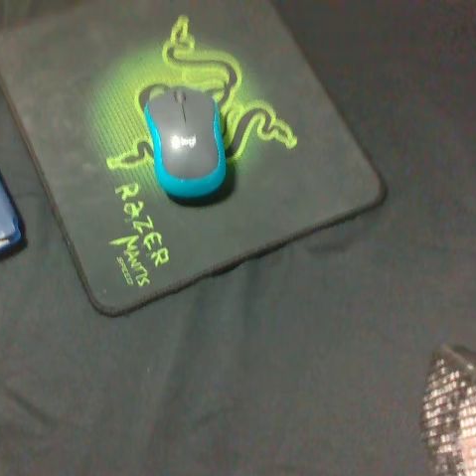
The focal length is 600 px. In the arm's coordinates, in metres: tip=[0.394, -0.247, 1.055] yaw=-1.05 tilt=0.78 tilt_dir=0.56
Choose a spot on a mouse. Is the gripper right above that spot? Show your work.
Mouse: pixel (182, 114)
Where the gripper would land: (178, 456)
Gap right in the image ≈ 0.006 m
Gap up in the image ≈ 0.243 m
Image right, in the arm's axes = (cos(yaw), sin(yaw)) = (cos(-1.05), sin(-1.05)) = (0.498, -0.867)
Image up, in the arm's axes = (-sin(yaw), cos(yaw)) = (0.867, 0.498)
Move = gap right × image right + gap up × image up = 0.006 × (0.498, -0.867) + 0.243 × (0.867, 0.498) = (0.214, 0.116) m
Target = tip + move = (0.394, -0.247) + (0.214, 0.116) = (0.608, -0.131) m
Length of the move = √(0.214² + 0.116²) = 0.243 m
Lined up (within 0.02 m)? 0.243 ≥ 0.02, so no
